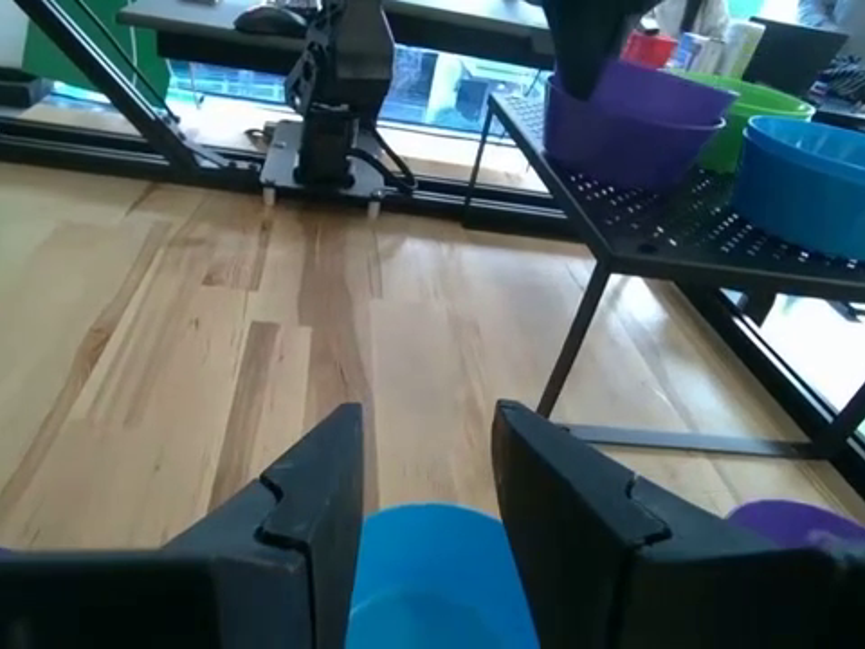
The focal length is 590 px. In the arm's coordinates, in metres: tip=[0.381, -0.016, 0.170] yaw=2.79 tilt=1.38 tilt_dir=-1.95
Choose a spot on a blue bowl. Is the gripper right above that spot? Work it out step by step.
Blue bowl: pixel (842, 177)
Spot straight below the gripper: below the image
Error right in the image ≈ 0.238 m
Error up in the image ≈ 0.223 m
Image right, in the arm's axes = (cos(yaw), sin(yaw)) = (cos(2.79), sin(2.79)) = (-0.939, 0.344)
Image up, in the arm's axes = (-sin(yaw), cos(yaw)) = (-0.344, -0.939)
Move = error right × image right + error up × image up = 0.238 × (-0.939, 0.344) + 0.223 × (-0.344, -0.939) = (-0.300, -0.128) m
Goal = tip + move = (0.381, -0.016) + (-0.300, -0.128) = (0.081, -0.144) m
Distance to move = √((-0.300)² + (-0.128)²) = 0.326 m
Lined up (within 0.02 m)? 0.326 ≥ 0.02, so no
